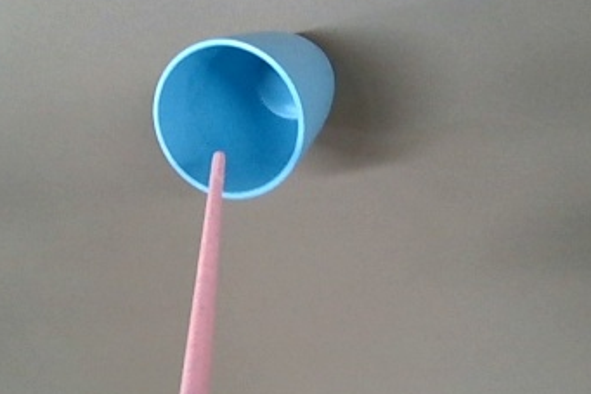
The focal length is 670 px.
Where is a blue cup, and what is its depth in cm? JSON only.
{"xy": [250, 98], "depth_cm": 40.1}
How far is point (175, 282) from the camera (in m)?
0.504
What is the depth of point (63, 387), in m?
0.591
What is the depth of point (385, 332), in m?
0.456
